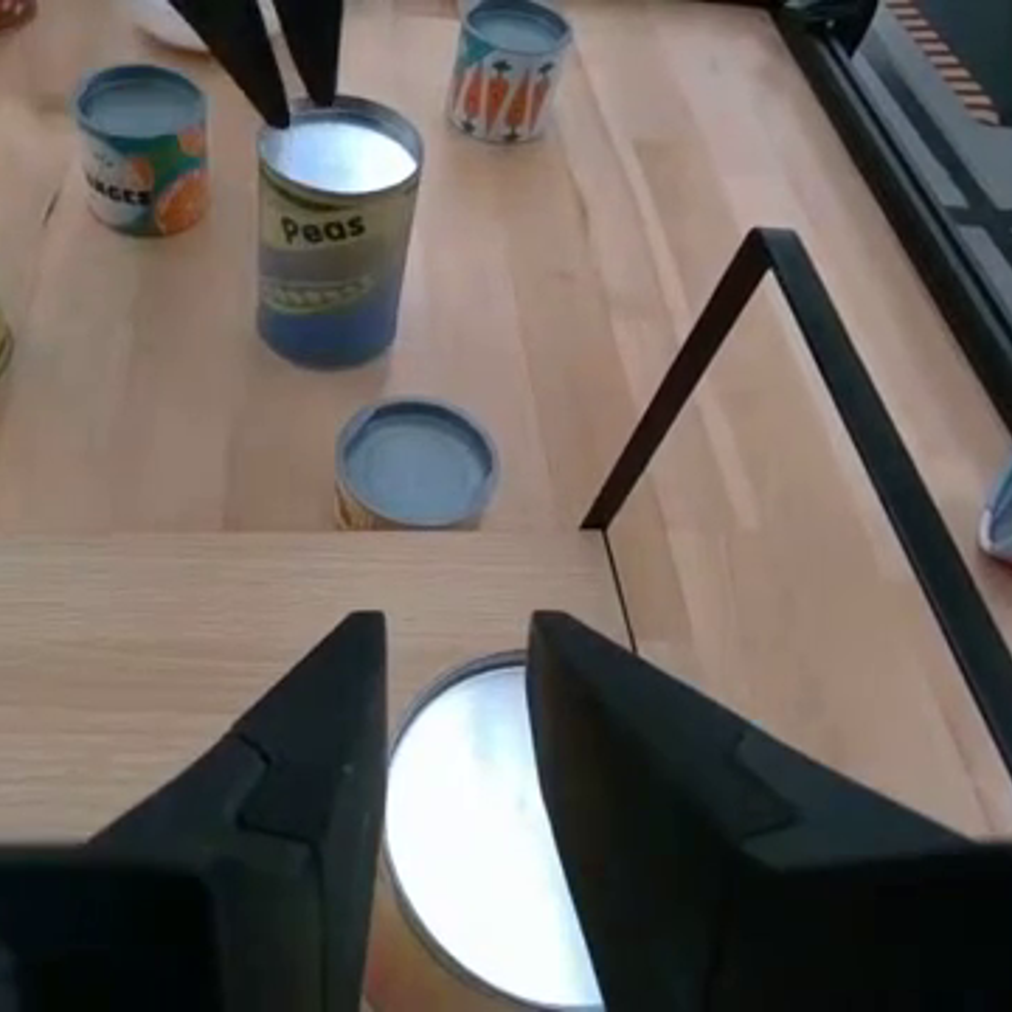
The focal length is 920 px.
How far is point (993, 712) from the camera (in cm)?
15.8
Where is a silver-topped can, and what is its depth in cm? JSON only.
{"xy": [513, 46], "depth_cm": 51.5}
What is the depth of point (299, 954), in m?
0.05
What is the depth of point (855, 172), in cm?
56.4
